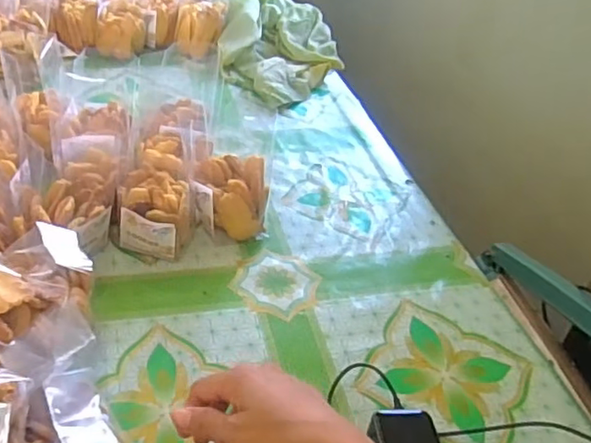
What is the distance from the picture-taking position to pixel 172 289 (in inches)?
26.58

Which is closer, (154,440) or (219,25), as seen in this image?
(154,440)

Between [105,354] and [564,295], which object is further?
[564,295]

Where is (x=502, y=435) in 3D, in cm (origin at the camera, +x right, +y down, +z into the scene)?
(19.2, 20.3, 60.6)

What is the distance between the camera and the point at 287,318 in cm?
67.0

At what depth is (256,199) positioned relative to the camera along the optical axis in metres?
0.722

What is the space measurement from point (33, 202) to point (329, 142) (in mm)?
499

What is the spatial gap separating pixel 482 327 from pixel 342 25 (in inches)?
63.77

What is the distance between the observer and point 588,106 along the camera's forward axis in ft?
3.772

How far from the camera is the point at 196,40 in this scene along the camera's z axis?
42.79 inches

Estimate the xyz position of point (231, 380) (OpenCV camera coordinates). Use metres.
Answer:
(-0.044, 0.101, 0.378)

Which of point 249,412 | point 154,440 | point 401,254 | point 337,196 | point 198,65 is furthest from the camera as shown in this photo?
point 198,65

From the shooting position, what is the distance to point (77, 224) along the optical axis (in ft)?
2.102

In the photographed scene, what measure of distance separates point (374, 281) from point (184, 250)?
23.6cm

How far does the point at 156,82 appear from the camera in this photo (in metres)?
1.016

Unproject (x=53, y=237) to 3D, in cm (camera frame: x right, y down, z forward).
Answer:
(-24.5, 1.6, 55.8)

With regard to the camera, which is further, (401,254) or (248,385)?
(401,254)

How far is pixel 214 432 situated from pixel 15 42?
30.87 inches

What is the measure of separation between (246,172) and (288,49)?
483 millimetres

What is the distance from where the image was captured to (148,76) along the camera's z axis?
1027mm

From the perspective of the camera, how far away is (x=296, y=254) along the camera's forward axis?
754 mm

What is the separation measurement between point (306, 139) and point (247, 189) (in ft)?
0.913

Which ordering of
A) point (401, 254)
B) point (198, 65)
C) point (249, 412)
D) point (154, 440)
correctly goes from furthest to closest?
point (198, 65), point (401, 254), point (154, 440), point (249, 412)
